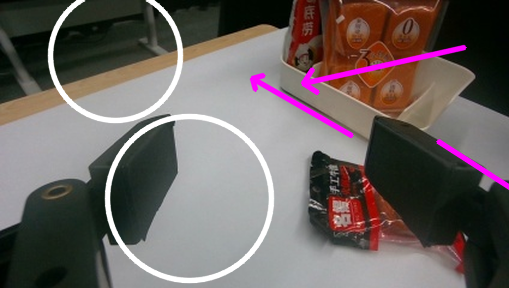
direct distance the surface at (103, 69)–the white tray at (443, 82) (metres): 1.757
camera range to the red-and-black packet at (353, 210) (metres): 0.262
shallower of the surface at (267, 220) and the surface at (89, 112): surface at (267, 220)
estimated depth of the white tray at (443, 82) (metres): 0.368
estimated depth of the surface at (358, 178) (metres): 0.295
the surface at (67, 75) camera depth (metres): 1.503
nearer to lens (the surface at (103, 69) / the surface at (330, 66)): surface at (330, 66)
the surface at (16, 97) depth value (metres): 1.309
